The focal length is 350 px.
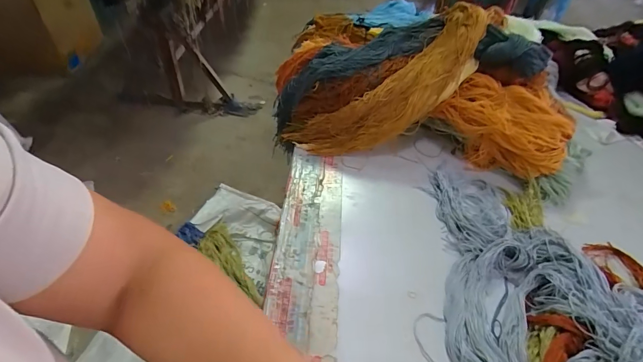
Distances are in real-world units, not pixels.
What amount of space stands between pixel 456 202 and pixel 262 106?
52.61 inches

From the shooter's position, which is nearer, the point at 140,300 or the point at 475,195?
the point at 140,300

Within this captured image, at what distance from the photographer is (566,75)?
735 millimetres

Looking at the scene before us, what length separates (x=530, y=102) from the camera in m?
0.539

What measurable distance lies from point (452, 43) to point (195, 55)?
1299 millimetres

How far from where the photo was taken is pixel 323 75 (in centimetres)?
57.0

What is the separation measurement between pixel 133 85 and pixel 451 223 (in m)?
1.739

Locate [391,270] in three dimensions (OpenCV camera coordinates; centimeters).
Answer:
(8.5, 10.9, 42.9)

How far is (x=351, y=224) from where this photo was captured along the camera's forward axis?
0.474m

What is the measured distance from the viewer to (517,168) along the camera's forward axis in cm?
53.8

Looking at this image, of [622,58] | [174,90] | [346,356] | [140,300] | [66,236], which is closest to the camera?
[66,236]

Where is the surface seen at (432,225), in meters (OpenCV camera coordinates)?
(0.152, 0.061, 0.480)

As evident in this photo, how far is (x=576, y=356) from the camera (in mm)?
341

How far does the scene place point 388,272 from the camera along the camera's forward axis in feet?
1.403

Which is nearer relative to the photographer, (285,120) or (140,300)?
(140,300)

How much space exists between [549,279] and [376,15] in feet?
2.252

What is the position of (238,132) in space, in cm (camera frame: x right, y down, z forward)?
(-36.4, -21.3, 153.6)

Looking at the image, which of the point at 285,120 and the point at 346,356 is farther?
the point at 285,120

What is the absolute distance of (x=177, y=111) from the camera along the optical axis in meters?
1.668

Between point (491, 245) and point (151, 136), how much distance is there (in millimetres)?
1707

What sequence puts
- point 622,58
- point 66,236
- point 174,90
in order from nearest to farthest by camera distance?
point 66,236 < point 622,58 < point 174,90

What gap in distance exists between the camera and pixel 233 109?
64.81 inches

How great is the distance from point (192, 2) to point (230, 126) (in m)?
0.519
